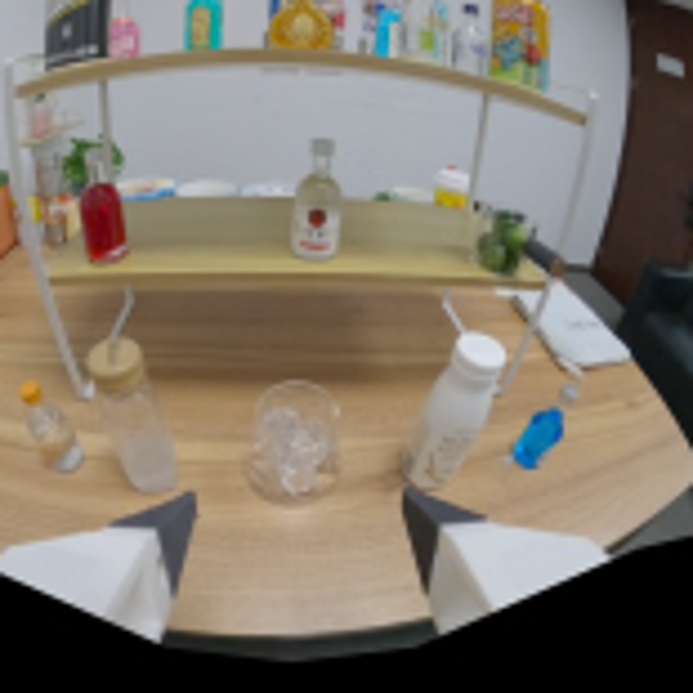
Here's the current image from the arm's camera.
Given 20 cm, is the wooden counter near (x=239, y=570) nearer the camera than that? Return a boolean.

False

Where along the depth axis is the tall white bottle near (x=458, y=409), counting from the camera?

That's 27.6 cm.

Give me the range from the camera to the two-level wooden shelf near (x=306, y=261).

Somewhere near 31.5 cm.

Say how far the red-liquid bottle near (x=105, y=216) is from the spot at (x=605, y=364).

Estimated: 68.2 cm.

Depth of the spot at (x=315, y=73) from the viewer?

The depth is 163.4 cm.

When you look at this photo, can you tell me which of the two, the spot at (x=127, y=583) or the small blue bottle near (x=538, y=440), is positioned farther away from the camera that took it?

The small blue bottle near (x=538, y=440) is farther.

